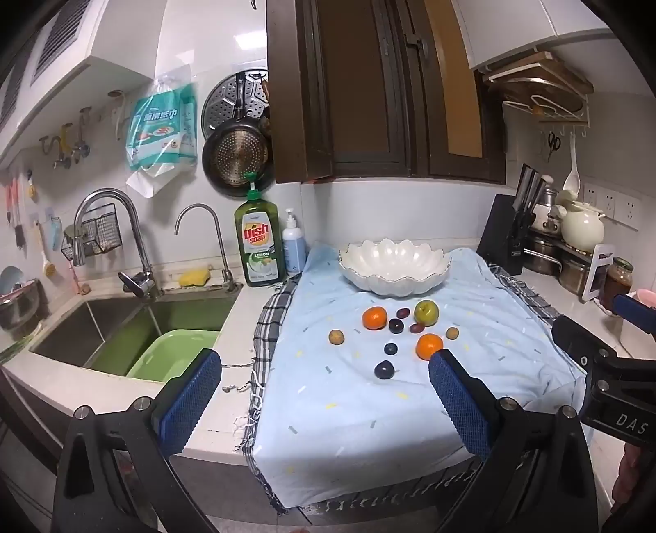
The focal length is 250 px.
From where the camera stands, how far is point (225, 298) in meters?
0.649

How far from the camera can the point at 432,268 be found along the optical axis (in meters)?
0.615

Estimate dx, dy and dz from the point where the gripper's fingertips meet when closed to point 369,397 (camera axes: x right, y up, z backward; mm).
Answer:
(59, -121, -171)

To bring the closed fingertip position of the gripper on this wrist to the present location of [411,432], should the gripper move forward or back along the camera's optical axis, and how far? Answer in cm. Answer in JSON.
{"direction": "forward", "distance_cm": 11.5}

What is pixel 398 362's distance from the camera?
367mm

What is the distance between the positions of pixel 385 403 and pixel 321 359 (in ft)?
0.423

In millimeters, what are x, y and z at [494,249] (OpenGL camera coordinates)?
(516, 88, -641)

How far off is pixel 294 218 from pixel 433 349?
1.695 ft

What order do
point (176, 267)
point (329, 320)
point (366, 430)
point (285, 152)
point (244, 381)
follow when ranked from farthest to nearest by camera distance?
point (176, 267) > point (329, 320) > point (285, 152) > point (244, 381) > point (366, 430)

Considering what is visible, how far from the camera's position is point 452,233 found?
749mm

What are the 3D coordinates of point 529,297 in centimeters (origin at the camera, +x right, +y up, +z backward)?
(52.2, -4.9, -48.5)

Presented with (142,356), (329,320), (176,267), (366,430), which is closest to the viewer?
(366,430)

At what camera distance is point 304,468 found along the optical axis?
0.766 ft

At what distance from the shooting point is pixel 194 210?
0.667 meters

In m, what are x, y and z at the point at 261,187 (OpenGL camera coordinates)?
(-0.177, 0.251, -0.652)

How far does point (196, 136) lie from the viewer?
22.62 inches

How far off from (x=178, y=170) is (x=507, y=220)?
93.5 cm

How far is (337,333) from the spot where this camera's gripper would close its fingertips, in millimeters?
295

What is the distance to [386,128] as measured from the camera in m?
0.737

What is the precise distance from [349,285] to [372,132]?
0.541 metres

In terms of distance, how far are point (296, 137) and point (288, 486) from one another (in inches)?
20.48

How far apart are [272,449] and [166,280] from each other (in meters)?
0.709

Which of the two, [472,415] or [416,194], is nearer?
[472,415]

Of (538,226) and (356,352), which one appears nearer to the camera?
(356,352)

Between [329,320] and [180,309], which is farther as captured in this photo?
[180,309]

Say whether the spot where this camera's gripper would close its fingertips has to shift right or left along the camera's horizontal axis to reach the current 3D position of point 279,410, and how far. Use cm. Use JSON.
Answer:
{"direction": "left", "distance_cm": 6.0}

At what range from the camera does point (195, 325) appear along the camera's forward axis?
0.685 metres
